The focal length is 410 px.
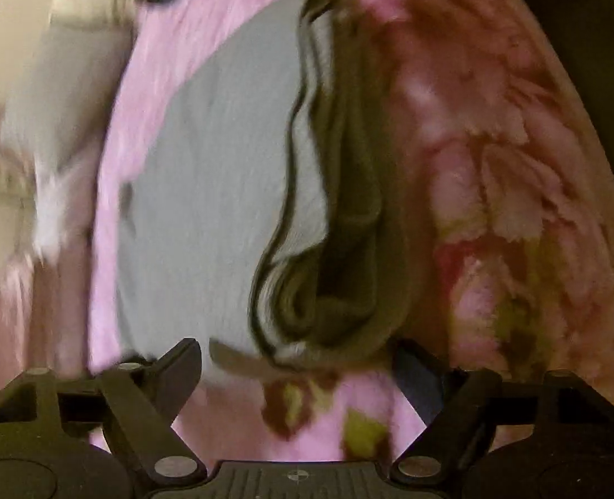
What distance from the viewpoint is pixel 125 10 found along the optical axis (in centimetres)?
85.1

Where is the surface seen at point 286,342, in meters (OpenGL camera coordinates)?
(-0.005, -0.024, -0.105)

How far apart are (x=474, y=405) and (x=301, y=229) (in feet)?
0.20

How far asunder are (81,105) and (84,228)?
31.5 cm

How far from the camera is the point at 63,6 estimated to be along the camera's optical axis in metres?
0.83

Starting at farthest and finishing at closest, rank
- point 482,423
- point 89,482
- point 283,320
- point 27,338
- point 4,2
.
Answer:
point 4,2
point 27,338
point 283,320
point 482,423
point 89,482

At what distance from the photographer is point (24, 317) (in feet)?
2.20

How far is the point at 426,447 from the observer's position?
0.206ft

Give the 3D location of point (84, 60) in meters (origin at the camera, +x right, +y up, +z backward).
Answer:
(-0.544, 0.471, -0.840)

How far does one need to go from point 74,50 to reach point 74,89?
0.358 ft

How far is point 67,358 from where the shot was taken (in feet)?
2.36

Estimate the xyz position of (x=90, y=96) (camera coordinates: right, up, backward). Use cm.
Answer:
(-52.4, 37.3, -86.1)

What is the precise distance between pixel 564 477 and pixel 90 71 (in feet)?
3.56

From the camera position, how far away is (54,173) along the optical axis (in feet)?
2.83

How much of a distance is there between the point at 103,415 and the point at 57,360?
2.642 feet

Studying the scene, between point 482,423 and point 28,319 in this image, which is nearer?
point 482,423

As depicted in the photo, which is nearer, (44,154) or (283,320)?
(283,320)

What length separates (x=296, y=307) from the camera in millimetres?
108

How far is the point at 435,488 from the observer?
5.4 centimetres

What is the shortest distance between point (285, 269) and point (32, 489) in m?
0.08

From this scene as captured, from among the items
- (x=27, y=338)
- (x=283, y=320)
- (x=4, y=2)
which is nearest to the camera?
(x=283, y=320)

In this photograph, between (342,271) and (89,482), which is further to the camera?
(342,271)

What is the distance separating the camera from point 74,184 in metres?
0.84
